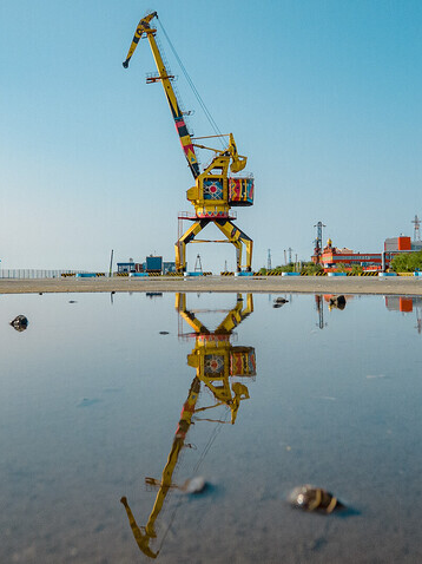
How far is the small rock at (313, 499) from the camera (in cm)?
226.2
